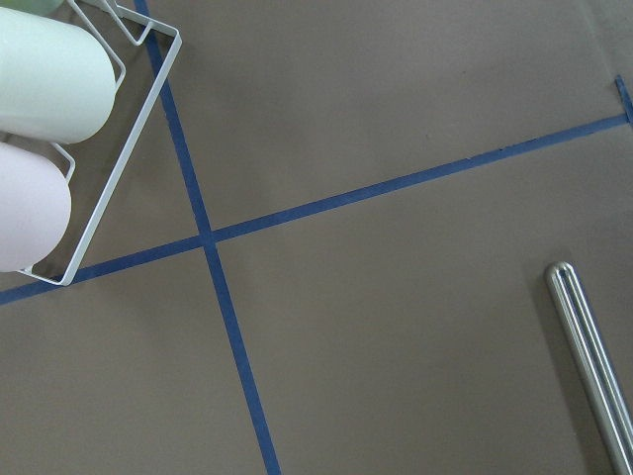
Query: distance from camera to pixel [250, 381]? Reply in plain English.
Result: It's 14.1 inches away.
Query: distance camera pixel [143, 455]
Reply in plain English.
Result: Its depth is about 13.5 inches.
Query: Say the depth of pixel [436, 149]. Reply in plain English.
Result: About 15.8 inches from the camera.
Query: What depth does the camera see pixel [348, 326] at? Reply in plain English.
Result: Somewhere near 14.6 inches.
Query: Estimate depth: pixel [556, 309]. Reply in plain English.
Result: 15.2 inches or so.
